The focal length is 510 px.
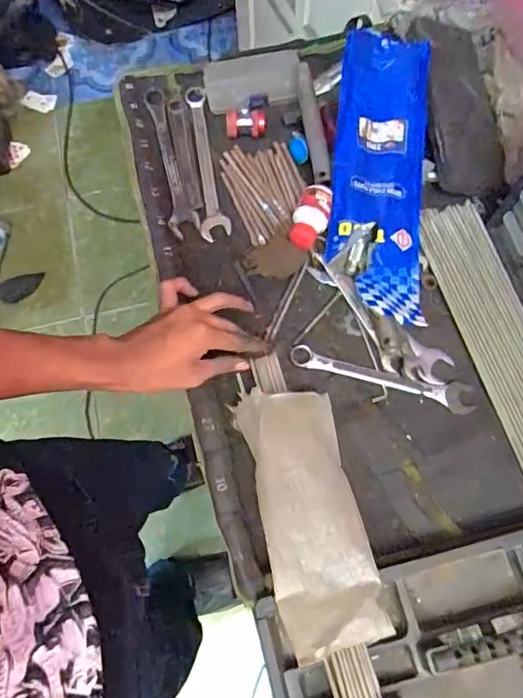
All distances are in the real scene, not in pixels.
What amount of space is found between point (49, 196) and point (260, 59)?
3.387ft

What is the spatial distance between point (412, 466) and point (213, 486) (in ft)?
0.659

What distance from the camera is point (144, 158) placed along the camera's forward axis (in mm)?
628

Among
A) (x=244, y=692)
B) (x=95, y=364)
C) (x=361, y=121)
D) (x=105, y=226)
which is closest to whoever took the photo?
(x=95, y=364)

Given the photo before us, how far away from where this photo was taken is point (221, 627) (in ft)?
4.036

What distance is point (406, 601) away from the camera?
0.459m

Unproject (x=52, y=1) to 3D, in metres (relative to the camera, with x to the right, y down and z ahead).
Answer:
(-0.647, -1.076, 1.564)

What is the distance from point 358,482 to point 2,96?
1627 mm

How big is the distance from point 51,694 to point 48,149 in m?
1.597

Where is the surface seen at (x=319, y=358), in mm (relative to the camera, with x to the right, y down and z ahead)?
(64, 11, 557)

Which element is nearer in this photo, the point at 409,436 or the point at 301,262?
the point at 409,436

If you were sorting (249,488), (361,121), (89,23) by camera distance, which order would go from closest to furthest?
(249,488), (361,121), (89,23)

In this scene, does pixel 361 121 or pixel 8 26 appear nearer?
pixel 361 121

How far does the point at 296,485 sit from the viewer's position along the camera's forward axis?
46.1 cm

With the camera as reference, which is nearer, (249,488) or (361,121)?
(249,488)

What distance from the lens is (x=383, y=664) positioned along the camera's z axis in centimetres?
45.9

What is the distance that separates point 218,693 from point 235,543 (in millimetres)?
905

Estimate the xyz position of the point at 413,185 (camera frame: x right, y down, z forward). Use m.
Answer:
(0.173, -0.186, 0.575)

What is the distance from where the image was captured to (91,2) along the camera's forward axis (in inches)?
60.73

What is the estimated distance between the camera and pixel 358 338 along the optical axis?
1.858 feet

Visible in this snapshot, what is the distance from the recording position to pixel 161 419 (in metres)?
1.247

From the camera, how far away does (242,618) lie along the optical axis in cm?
123.1

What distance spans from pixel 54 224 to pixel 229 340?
1153 millimetres
